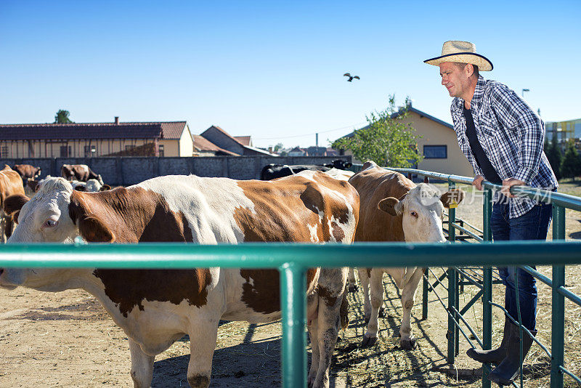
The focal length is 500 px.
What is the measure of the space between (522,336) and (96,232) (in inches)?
95.1

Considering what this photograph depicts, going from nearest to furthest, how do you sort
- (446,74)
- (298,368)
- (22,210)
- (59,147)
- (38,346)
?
(298,368) → (22,210) → (446,74) → (38,346) → (59,147)

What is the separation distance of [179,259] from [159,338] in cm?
227

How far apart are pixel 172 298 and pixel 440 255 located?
219 cm

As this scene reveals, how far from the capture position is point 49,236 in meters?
2.75

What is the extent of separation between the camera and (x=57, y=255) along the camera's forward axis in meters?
1.02

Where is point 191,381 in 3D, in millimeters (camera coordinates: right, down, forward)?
(-610, 1155, 3084)

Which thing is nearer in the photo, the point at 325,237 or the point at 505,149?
the point at 505,149

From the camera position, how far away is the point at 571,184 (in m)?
29.9

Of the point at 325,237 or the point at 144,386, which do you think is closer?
the point at 144,386

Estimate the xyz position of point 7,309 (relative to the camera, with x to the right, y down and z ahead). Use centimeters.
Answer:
(-344, 140, 609)

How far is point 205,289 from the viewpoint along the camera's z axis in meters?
3.01

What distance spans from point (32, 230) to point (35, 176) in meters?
22.4

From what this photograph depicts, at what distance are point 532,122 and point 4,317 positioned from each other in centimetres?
581

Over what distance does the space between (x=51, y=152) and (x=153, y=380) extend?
46.6 meters

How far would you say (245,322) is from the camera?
5855mm

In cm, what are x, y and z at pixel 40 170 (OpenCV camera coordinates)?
(-1252, -118, 2509)

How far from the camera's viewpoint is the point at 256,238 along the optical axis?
135 inches

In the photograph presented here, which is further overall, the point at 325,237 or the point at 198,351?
the point at 325,237

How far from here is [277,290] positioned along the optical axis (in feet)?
11.2

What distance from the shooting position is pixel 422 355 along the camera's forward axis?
4797 mm

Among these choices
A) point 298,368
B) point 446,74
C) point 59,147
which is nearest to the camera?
point 298,368

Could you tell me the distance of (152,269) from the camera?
285 cm
